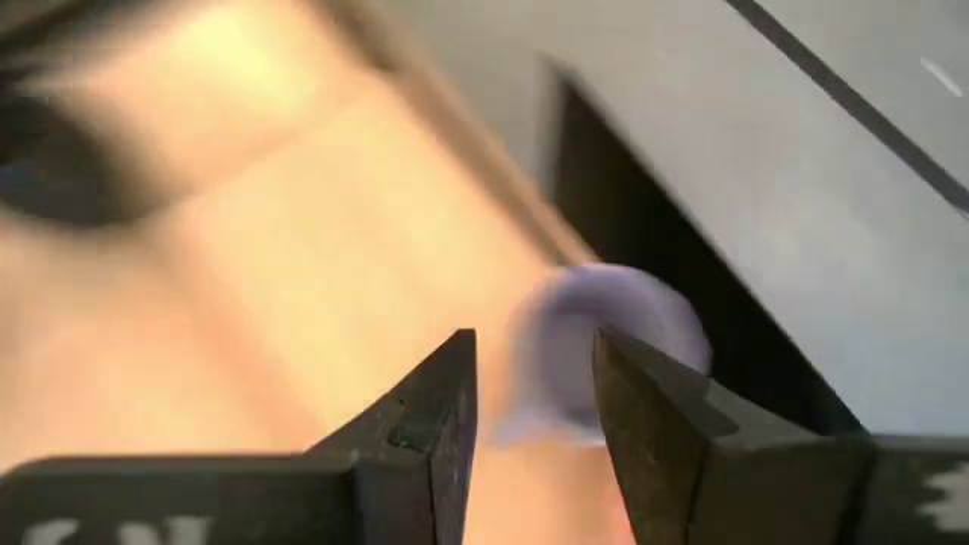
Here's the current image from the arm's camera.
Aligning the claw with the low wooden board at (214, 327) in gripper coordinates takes 8.7 inches left and 4.5 inches down.
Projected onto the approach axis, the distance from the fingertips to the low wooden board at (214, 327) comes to 9.5 inches.
